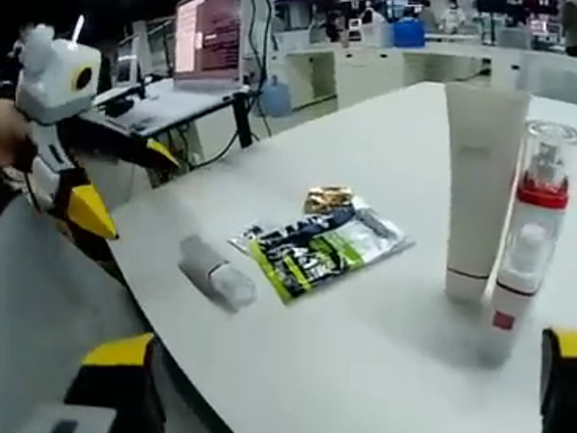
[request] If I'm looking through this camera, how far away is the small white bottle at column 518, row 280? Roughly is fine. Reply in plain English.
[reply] The camera sees the small white bottle at column 518, row 280 at a depth of 154 mm.
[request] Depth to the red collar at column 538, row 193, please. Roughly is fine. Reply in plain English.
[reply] The estimated depth of the red collar at column 538, row 193 from the camera is 162 mm.
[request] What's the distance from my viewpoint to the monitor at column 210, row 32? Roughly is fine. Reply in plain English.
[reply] The estimated depth of the monitor at column 210, row 32 from the camera is 643 mm.
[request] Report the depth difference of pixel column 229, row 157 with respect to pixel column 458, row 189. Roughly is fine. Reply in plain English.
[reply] The depth of pixel column 229, row 157 exceeds that of pixel column 458, row 189 by 470 mm.
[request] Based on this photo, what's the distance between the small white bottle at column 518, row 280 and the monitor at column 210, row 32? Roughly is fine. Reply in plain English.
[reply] The distance separating the small white bottle at column 518, row 280 and the monitor at column 210, row 32 is roughly 734 mm.
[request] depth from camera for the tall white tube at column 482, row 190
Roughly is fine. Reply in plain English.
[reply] From where the picture was taken, the tall white tube at column 482, row 190 is about 203 mm away.
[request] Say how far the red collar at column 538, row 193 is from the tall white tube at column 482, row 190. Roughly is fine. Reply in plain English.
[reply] The straight-line distance between the red collar at column 538, row 193 and the tall white tube at column 482, row 190 is 45 mm.
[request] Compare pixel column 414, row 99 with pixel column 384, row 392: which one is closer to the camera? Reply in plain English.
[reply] Measured from the camera, the closer of pixel column 414, row 99 and pixel column 384, row 392 is pixel column 384, row 392.
